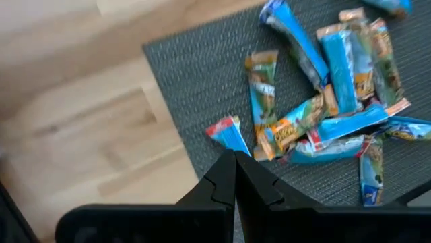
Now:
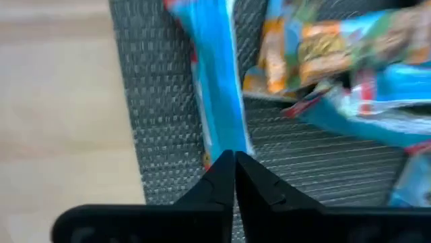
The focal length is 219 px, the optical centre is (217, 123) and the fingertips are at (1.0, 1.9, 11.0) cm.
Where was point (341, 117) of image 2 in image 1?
[308, 155]
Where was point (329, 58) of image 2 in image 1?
[290, 136]
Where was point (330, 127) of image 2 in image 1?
[304, 161]
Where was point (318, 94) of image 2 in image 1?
[292, 149]
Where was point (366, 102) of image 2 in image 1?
[317, 144]
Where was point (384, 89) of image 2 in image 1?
[323, 134]
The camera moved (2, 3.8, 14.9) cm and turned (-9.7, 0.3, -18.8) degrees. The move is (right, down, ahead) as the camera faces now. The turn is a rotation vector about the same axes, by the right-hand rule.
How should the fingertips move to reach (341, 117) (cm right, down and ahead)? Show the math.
Same point in image 1: (308, 155)
Lens distortion: small
With the camera's turn undone = (308, 155) rotated by (9.7, -0.3, 18.8) degrees = (296, 145)
Shift in x = 296 - 341 = -45 px
Pixels from centre = 296 - 217 = 79 px
Depth = (focal length * move right - pixels from centre * move ahead) / shift = (219 * 2 - 79 * 14.9) / (-45) = (438 - 1177.1) / (-45) = -739.1 / (-45) = 16.4 cm
Right of the camera = (x - centre x) * depth / focal length = (341 - 217) * 16.4 / 219 = 9.3 cm
Down from the camera = (y - centre y) * depth / focal length = (117 - 123) * 16.4 / 219 = -0.4 cm
Offset = (right, down, depth) - fingertips = (9.3, -0.4, 16.4) - (1.0, 1.9, 11.0) = (8.3, -2.3, 5.4) cm
Between the fingers? no
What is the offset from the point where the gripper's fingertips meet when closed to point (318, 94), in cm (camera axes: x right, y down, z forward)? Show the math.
Same point in image 1: (292, 149)
Lens distortion: small
With the camera's turn undone = (292, 149) rotated by (9.7, -0.3, 18.8) degrees = (283, 135)
Shift in y = 135 - 94 = 41 px
Pixels from centre = 135 - 123 = 12 px
Depth = (focal length * move down - pixels from centre * move ahead) / shift = (219 * 3.8 - 12 * 14.9) / 41 = (832.2 - 178.8) / 41 = 653.4 / 41 = 15.9 cm
Right of the camera = (x - centre x) * depth / focal length = (318 - 217) * 15.9 / 219 = 7.3 cm
Down from the camera = (y - centre y) * depth / focal length = (94 - 123) * 15.9 / 219 = -2.1 cm
Offset = (right, down, depth) - fingertips = (7.3, -2.1, 15.9) - (1.0, 1.9, 11.0) = (6.3, -4.0, 4.9) cm
Between the fingers? no
